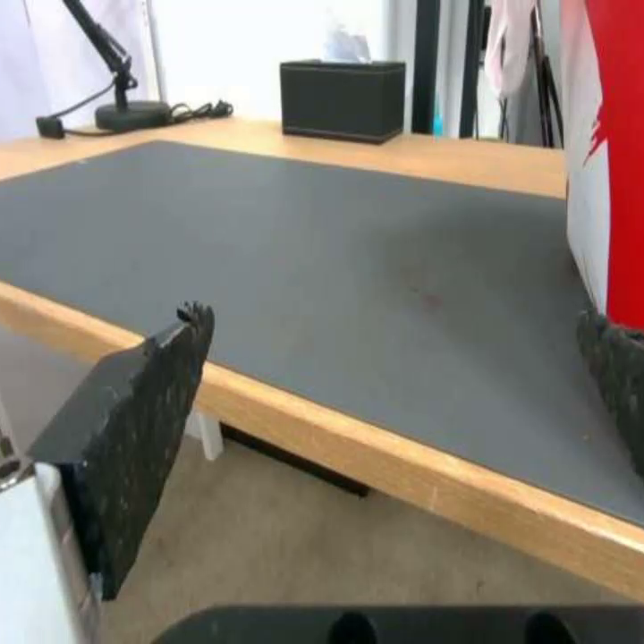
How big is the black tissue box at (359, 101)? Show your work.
Actual span ≈ 22.5 cm
Edge pixels: (281, 100), (404, 102)
Span in the image = sqrt((404 - 281)^2 + (102 - 100)^2) = 123 px
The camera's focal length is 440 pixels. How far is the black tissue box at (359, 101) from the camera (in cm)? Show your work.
Distance = focal length * actual span / span in the image = 440 * 22.5 / 123 = 80.5 cm
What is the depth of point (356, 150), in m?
0.72
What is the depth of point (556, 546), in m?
0.22
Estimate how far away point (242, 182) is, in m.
0.58
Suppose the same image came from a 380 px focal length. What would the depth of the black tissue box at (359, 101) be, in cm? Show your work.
Distance = focal length * actual span / span in the image = 380 * 22.5 / 123 = 69.5 cm
